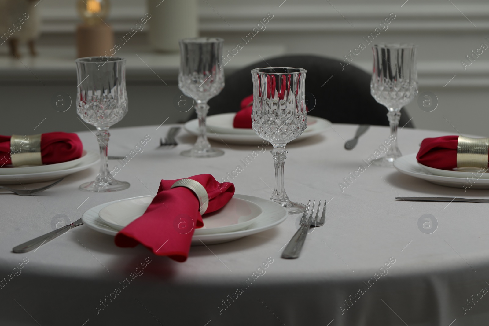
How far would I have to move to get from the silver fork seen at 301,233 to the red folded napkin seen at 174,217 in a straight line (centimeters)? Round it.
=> 17 cm
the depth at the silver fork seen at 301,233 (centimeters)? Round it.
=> 98 cm
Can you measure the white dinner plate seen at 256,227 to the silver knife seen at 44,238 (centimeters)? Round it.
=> 27 cm
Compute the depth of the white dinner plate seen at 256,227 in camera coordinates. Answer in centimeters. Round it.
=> 96 cm
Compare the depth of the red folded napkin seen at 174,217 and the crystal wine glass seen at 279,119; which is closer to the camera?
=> the red folded napkin
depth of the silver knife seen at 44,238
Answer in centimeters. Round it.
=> 96 cm
